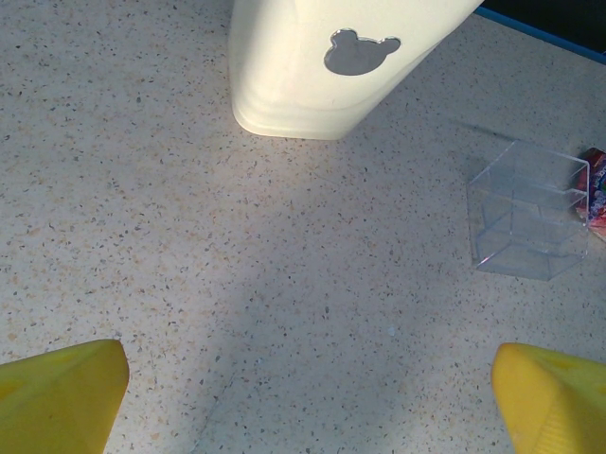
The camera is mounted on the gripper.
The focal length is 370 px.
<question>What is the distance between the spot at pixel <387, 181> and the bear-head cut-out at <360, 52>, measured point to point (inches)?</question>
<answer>roughly 6.1 in</answer>
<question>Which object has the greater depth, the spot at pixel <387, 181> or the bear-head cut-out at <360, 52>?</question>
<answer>the spot at pixel <387, 181></answer>
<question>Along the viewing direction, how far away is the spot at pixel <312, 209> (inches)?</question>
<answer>roughly 13.0 in</answer>
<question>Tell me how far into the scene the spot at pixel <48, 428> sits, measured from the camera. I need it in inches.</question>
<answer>roughly 2.7 in</answer>
